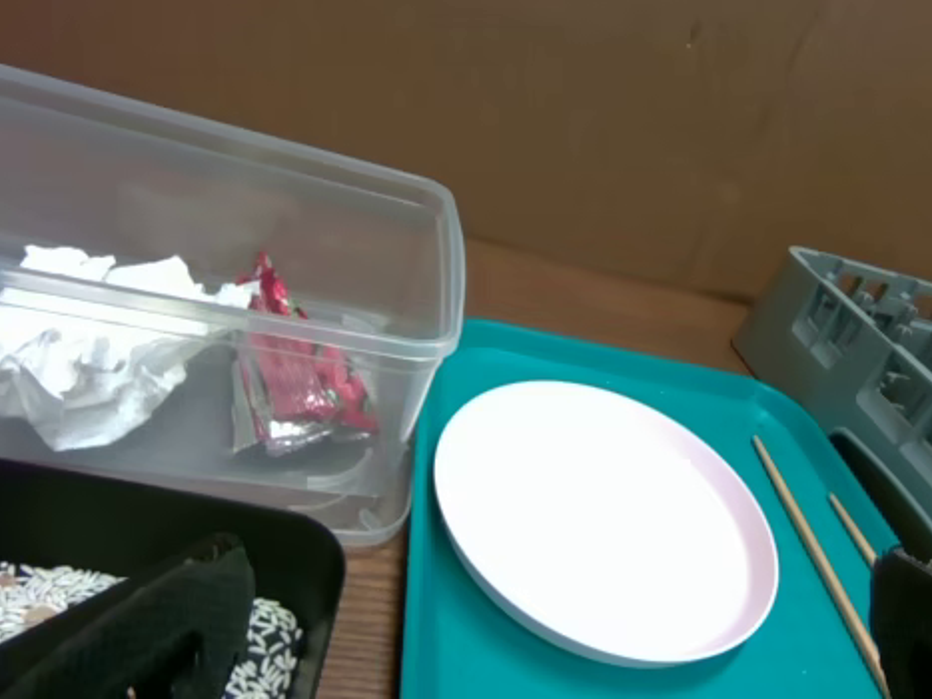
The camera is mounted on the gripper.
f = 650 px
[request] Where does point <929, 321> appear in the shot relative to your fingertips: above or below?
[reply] In the shot, point <929, 321> is above the fingertips.
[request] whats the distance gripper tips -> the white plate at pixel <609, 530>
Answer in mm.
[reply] Roughly 257 millimeters.
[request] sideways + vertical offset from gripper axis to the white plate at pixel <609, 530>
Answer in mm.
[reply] It's 23 millimeters to the right and 168 millimeters down in the gripper's frame.
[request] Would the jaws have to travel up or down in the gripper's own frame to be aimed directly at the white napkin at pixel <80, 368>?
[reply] Move the gripper down.
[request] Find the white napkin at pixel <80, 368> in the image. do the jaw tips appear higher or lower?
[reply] The jaw tips are lower in the image.
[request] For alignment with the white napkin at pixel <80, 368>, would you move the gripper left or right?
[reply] Should be left.
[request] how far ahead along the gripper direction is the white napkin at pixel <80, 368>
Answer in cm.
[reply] Something like 14.4 centimeters.
